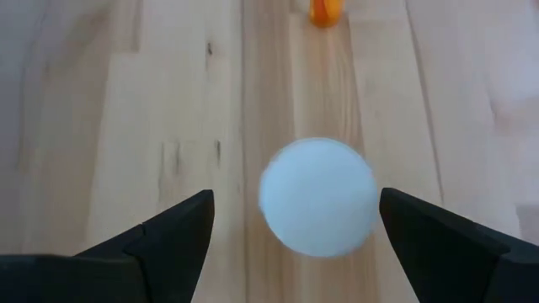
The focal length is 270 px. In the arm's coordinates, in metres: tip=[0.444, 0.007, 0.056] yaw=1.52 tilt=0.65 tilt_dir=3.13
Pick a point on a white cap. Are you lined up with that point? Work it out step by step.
White cap: at (317, 196)
Going straight down, the gripper lands at: (297, 201)
Error right in the image ≈ 0.008 m
Error up in the image ≈ 0.001 m
Image right, in the arm's axes = (cos(yaw), sin(yaw)) = (cos(1.52), sin(1.52)) = (0.051, 0.999)
Image up, in the arm's axes = (-sin(yaw), cos(yaw)) = (-0.999, 0.051)
Move = error right · image right + error up · image up = 0.008 · (0.051, 0.999) + 0.001 · (-0.999, 0.051) = (-0.001, 0.008) m
Goal = tip + move = (0.444, 0.007) + (-0.001, 0.008) = (0.443, 0.015) m
Length of the move = √((-0.001)² + 0.008²) = 0.008 m
Lined up (within 0.02 m)? 0.008 < 0.02, so yes
